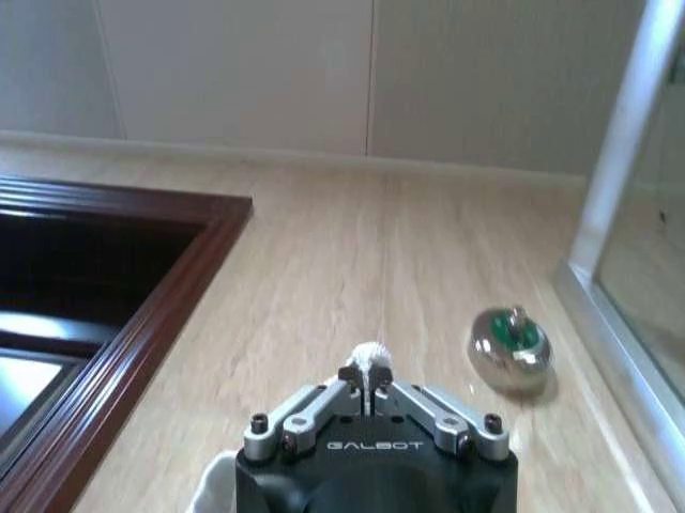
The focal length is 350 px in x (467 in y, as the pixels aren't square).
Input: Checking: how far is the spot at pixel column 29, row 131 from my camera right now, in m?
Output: 0.864 meters
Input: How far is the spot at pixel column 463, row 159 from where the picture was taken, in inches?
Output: 30.6 inches
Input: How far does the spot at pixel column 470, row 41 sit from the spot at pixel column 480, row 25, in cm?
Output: 2.6 centimeters
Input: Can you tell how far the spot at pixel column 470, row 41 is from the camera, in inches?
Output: 27.2 inches
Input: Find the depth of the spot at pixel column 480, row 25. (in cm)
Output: 67.9 centimeters
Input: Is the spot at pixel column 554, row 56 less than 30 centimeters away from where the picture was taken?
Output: no
